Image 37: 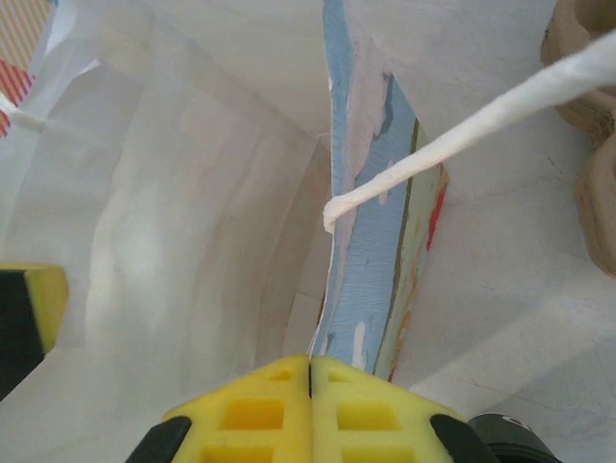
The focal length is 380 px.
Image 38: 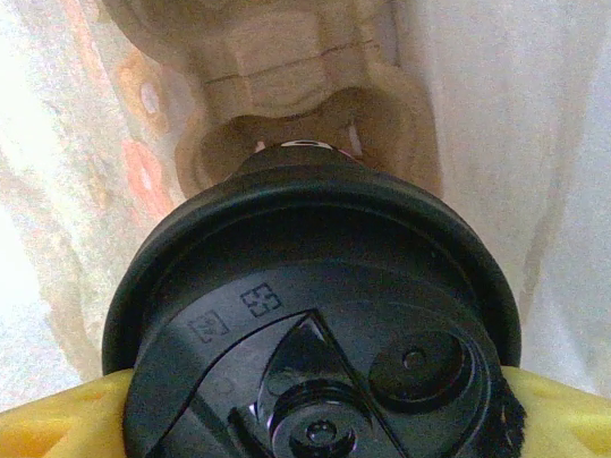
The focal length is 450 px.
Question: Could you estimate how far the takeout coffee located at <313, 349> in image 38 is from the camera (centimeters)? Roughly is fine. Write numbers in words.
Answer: seven centimetres

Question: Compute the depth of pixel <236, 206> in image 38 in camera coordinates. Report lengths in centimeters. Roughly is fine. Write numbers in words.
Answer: eight centimetres

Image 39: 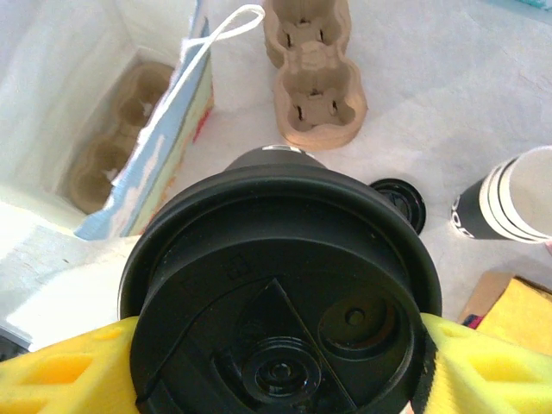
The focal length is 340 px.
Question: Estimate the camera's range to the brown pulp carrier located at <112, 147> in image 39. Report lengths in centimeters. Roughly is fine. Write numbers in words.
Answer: forty-four centimetres

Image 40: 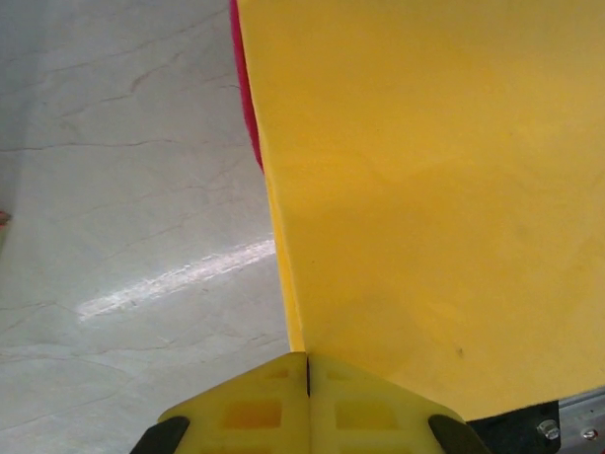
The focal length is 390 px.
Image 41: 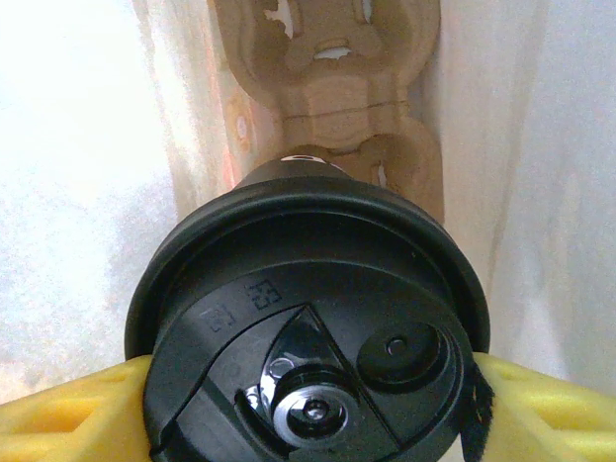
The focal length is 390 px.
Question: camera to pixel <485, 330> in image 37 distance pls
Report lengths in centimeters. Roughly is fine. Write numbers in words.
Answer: thirty-one centimetres

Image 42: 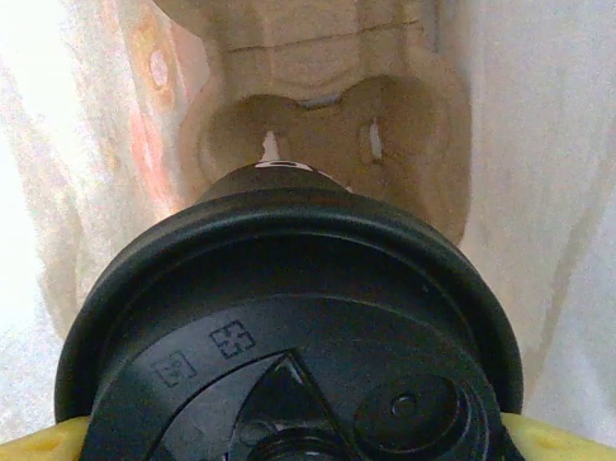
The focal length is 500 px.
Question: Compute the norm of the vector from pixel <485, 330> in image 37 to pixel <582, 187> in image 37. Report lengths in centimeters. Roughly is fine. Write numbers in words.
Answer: thirteen centimetres

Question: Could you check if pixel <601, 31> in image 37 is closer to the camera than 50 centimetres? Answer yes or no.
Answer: yes

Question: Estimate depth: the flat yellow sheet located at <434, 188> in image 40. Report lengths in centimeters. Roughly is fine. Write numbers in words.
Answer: fifteen centimetres

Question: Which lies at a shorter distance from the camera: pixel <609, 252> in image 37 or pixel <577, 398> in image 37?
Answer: pixel <609, 252> in image 37

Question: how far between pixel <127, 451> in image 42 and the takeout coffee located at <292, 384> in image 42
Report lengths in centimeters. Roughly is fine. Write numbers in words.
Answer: three centimetres

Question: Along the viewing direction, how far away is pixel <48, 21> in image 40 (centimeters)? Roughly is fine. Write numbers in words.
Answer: fifteen centimetres

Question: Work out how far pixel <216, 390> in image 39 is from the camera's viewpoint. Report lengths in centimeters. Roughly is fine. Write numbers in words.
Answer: eight centimetres

